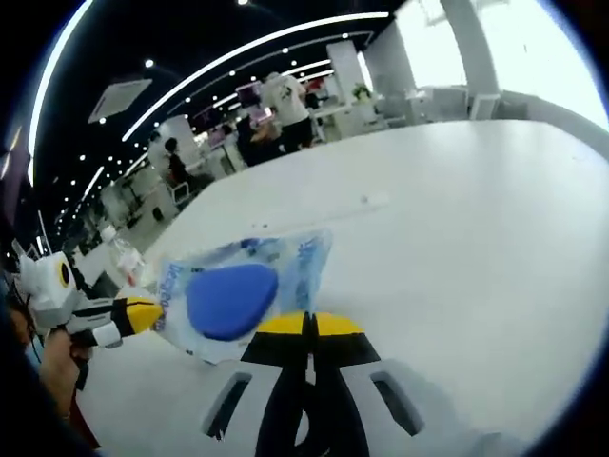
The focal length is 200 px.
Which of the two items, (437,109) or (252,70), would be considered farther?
(252,70)

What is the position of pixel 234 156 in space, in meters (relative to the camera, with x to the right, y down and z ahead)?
(-1.311, -1.201, 3.264)

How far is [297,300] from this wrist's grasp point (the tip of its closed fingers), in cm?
2.1

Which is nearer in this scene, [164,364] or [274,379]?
[274,379]

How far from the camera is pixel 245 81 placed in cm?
390.6

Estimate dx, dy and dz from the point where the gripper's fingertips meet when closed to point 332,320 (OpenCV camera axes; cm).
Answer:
(0.1, -0.6, -3.1)

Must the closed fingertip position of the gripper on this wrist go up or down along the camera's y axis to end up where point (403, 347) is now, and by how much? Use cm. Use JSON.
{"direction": "down", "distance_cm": 5.4}

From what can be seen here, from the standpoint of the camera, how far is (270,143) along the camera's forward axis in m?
2.235

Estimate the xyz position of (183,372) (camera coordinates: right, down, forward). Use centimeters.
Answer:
(-15.8, 18.6, 16.4)

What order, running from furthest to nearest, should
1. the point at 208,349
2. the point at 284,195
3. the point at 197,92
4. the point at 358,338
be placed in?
the point at 197,92
the point at 284,195
the point at 208,349
the point at 358,338

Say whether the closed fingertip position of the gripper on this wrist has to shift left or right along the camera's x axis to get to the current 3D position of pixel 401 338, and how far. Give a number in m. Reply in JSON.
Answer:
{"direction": "right", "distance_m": 0.073}

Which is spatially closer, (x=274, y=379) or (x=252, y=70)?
(x=274, y=379)

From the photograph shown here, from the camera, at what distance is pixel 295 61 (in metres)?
3.976

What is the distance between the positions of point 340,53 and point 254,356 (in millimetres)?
5593

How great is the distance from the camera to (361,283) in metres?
0.218

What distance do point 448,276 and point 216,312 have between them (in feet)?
0.778

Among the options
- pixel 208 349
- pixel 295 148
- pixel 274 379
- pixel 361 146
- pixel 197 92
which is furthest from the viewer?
pixel 197 92

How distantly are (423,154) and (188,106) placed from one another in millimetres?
5270

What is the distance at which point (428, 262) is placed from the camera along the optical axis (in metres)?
0.205

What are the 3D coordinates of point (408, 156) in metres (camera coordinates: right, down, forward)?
(0.265, -0.180, 0.469)

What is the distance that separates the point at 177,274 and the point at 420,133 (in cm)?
81.7

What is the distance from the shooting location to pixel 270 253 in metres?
0.181

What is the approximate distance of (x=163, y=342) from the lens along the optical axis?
0.686 feet

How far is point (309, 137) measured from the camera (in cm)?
233.2

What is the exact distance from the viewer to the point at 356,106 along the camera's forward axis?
7.901 ft

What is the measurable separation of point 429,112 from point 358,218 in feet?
7.592
